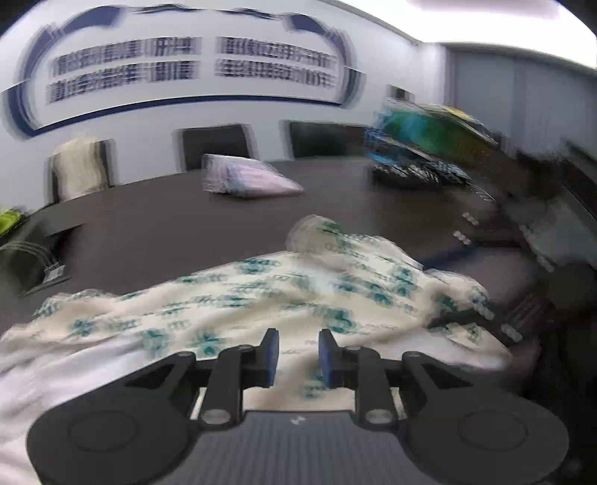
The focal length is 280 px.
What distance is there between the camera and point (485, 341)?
0.22m

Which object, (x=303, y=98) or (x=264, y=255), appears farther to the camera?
(x=303, y=98)

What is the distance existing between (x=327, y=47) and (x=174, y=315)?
11.971 feet

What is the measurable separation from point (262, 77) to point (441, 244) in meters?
2.89

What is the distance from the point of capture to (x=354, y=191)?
2.396 feet

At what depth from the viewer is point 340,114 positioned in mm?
3160

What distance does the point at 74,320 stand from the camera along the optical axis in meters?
0.21

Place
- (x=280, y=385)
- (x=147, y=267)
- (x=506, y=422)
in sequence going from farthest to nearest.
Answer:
(x=147, y=267) → (x=280, y=385) → (x=506, y=422)

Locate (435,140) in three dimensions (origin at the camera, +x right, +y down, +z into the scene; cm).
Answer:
(38.9, -36.8, 66.1)

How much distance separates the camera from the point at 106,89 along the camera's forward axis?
5.419 ft

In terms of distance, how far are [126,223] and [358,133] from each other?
3373 millimetres

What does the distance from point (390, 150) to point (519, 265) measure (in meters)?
0.54

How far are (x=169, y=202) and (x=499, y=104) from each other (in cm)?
475.2

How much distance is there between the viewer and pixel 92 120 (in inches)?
67.54

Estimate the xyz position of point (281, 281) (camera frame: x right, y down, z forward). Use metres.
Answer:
(-0.018, 0.013, 0.285)

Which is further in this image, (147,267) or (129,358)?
(147,267)

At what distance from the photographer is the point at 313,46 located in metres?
2.50

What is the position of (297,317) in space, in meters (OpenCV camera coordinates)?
(-0.001, 0.044, 0.254)

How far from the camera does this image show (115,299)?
9.65 inches

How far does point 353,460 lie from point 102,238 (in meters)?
0.56

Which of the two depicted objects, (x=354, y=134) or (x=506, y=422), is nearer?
(x=506, y=422)

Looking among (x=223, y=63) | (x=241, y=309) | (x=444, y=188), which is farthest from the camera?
(x=223, y=63)

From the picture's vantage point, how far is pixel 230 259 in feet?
1.23
